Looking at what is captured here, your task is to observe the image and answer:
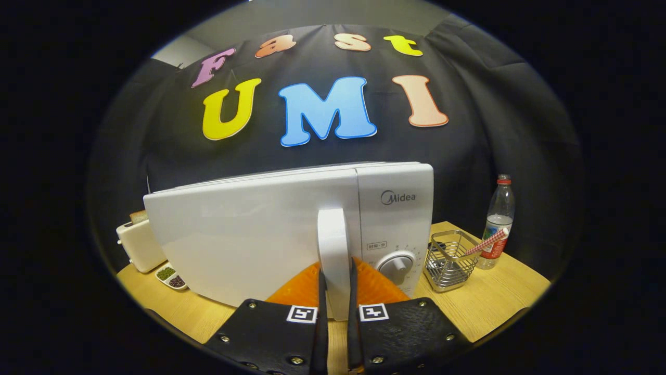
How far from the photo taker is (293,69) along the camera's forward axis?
0.506 m

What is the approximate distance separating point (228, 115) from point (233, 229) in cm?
65.8

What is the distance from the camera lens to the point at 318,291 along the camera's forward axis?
87 mm

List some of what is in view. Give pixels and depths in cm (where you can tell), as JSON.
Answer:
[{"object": "bench", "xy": [494, 296]}, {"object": "microwave", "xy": [291, 229], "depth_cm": 12.8}]

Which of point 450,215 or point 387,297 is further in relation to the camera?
point 450,215

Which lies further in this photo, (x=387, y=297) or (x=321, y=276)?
(x=321, y=276)

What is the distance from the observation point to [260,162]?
53.9 centimetres

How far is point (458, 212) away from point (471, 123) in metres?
0.410

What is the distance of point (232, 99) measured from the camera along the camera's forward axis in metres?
0.506

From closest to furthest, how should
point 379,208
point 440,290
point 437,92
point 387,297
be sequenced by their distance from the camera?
point 387,297 < point 379,208 < point 440,290 < point 437,92

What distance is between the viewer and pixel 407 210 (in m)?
0.131

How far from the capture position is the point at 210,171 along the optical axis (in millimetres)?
524

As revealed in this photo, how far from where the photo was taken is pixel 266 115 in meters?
0.524

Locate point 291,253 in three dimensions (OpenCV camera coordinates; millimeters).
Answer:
(-39, 57, 132)

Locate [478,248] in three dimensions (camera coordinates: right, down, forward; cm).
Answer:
(21.3, 9.4, 17.9)

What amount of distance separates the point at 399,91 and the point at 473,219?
2.073 feet

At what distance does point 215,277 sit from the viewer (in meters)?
0.144

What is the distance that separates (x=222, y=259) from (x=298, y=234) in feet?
0.321
